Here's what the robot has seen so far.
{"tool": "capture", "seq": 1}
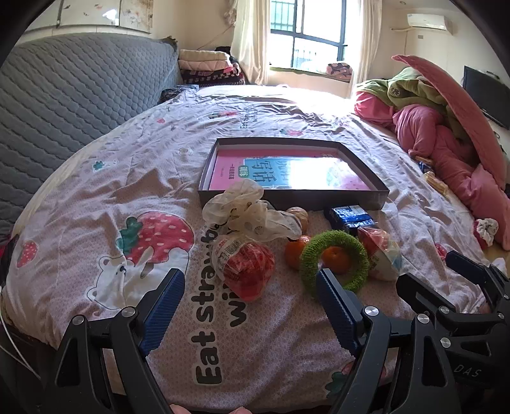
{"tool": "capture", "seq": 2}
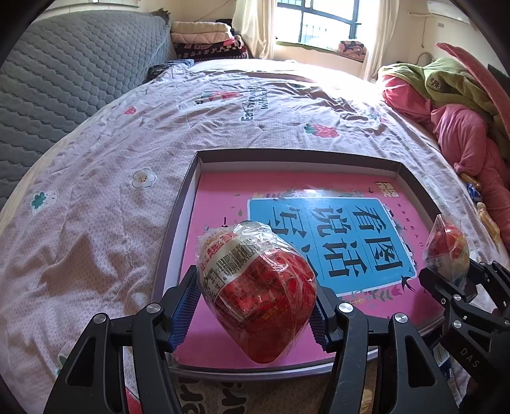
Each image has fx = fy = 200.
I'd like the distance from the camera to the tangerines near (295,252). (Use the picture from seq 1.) About 20.7 centimetres.
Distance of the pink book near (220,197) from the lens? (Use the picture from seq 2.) About 21.3 centimetres.
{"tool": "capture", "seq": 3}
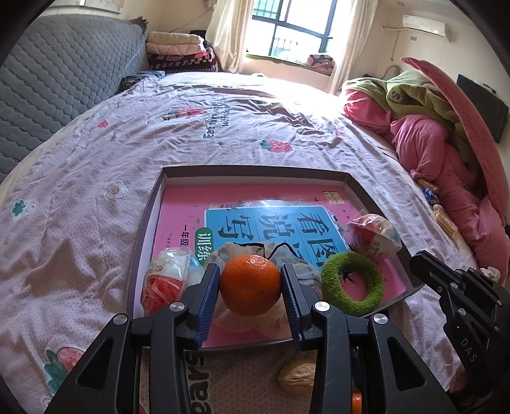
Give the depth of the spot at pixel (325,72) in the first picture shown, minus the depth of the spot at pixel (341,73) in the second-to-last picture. 121.1 centimetres.
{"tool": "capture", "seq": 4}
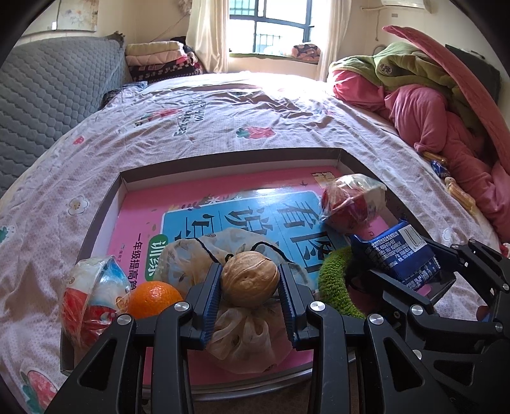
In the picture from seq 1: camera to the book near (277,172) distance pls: About 35.6 centimetres.
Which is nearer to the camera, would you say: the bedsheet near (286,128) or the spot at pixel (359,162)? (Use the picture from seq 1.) The spot at pixel (359,162).
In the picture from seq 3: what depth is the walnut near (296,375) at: About 10.7 centimetres.
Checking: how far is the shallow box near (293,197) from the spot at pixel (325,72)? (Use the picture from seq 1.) About 311.7 centimetres.
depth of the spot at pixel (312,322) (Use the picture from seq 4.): About 7.2 centimetres.
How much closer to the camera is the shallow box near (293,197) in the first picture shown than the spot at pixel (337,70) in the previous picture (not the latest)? 177.4 centimetres.
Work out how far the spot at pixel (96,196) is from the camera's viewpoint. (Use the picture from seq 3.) About 21.5 centimetres.
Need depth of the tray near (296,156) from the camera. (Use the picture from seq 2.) About 23.7 centimetres.
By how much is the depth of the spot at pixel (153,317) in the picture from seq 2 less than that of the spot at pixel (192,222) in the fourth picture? 11.6 centimetres.
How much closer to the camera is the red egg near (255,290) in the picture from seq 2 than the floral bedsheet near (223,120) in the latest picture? 30.0 centimetres.
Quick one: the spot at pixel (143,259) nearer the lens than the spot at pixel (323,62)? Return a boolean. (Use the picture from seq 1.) True
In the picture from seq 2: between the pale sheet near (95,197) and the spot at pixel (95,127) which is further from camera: The spot at pixel (95,127).
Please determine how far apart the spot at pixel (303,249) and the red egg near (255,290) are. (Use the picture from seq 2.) About 10.3 centimetres.
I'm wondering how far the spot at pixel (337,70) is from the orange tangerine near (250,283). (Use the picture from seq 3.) About 314.9 centimetres.
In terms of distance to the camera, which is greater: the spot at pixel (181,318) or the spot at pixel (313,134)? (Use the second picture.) The spot at pixel (313,134).
